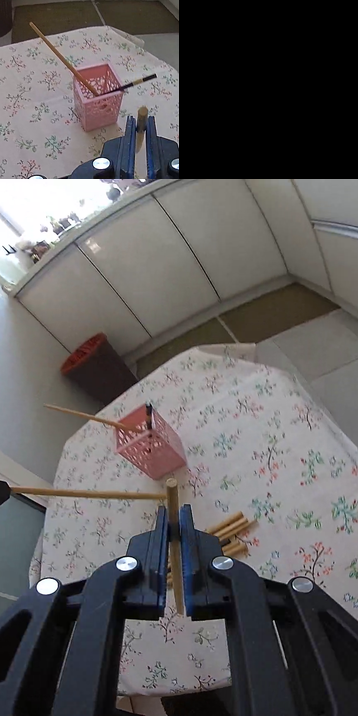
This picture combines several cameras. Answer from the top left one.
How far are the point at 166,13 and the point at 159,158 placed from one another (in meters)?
1.376

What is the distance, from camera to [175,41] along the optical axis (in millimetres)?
1057

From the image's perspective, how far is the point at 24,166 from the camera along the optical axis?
35.0 centimetres

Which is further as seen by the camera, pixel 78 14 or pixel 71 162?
pixel 78 14

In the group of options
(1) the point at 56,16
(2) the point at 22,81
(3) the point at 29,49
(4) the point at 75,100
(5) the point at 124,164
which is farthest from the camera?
(1) the point at 56,16

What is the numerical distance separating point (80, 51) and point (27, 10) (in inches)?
31.30

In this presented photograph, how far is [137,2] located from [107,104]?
1177 mm

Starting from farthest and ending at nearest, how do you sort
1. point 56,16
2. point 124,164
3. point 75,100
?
point 56,16
point 75,100
point 124,164

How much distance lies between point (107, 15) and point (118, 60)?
73.3 centimetres

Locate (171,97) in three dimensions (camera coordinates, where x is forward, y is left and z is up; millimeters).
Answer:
(463, -189, -22)

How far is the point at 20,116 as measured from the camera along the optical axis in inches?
16.39

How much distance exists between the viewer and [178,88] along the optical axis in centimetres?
48.4

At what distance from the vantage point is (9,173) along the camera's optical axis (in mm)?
337

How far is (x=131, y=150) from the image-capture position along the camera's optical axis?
8.8 cm

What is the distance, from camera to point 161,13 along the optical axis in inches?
49.01

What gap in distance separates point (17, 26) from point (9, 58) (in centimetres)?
62.4

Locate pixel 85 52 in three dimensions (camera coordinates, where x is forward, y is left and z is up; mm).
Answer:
(540, 13, 96)

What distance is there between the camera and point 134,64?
534mm

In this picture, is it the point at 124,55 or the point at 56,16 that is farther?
the point at 56,16

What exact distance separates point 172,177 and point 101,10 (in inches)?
49.17

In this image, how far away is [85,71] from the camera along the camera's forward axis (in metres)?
0.377

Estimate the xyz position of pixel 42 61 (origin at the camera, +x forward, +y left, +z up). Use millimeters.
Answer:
(510, 118, 65)

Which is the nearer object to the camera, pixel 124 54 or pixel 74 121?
pixel 74 121
